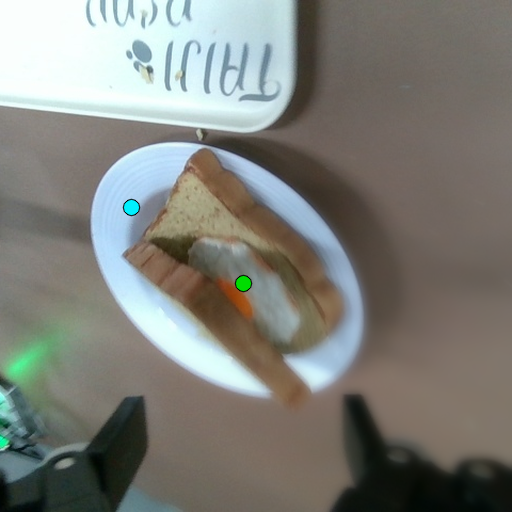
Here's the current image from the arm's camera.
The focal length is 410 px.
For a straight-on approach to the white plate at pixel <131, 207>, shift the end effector nine centimetres left and eight centimetres up.
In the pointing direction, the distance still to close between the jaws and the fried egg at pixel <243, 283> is ten centimetres.
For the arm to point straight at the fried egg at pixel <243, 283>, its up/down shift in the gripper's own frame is three centimetres up.
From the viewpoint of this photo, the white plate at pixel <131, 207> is thirty centimetres away.
